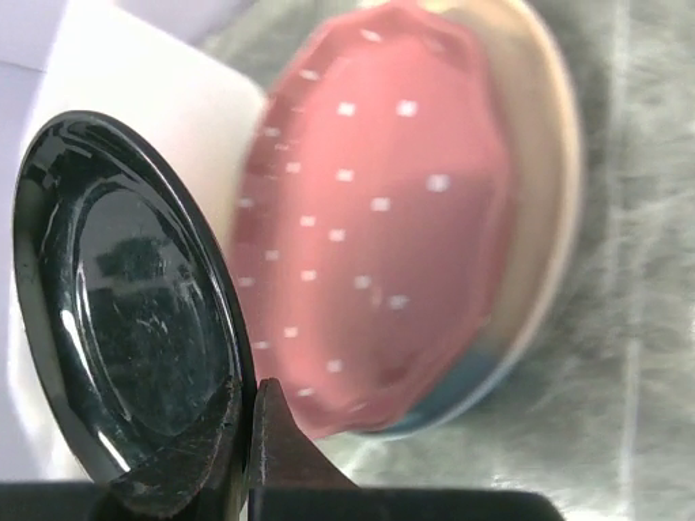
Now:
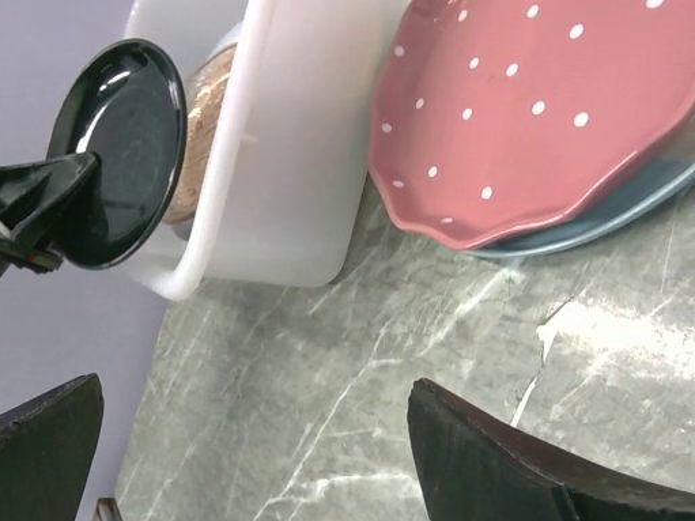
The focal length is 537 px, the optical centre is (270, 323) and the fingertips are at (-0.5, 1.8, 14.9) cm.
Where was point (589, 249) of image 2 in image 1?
[434, 434]
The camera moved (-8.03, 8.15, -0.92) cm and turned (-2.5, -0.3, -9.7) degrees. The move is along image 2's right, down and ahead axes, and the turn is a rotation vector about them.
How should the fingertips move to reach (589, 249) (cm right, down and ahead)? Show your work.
Same point in image 1: (434, 434)
Lens distortion: small
Corrected for the turn = (434, 434) rotated by (2.5, 0.3, 9.7) degrees = (417, 436)
Disparity in y = 436 - 249 = 187 px
Pixels from centre = 436 - 323 = 113 px
Depth = (focal length * move down - pixels from centre * move ahead) / disparity = (537 * 8.15 - 113 * (-0.92)) / 187 = (4376.55 - (-103.96)) / 187 = 4480.51 / 187 = 24.0 cm
Right of the camera ~ 14.5 cm
Down from the camera ~ -3.3 cm
From the fingertips = (right, down, depth) - fingertips = (14.5, -3.3, 24.0) - (-0.5, 1.8, 14.9) = (15.0, -5.1, 9.1) cm
Would the fingertips close on that exact spot? no
